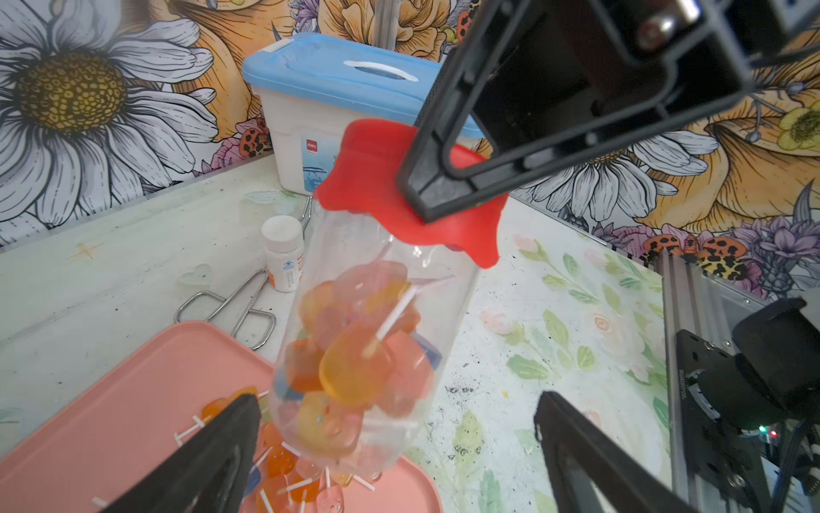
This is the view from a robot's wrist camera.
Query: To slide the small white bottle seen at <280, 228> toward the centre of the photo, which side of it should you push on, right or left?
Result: Left.
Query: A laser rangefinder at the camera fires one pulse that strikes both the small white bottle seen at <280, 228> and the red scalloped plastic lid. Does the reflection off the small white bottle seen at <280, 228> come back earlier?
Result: No.
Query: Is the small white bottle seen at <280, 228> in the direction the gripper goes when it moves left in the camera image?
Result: Yes.
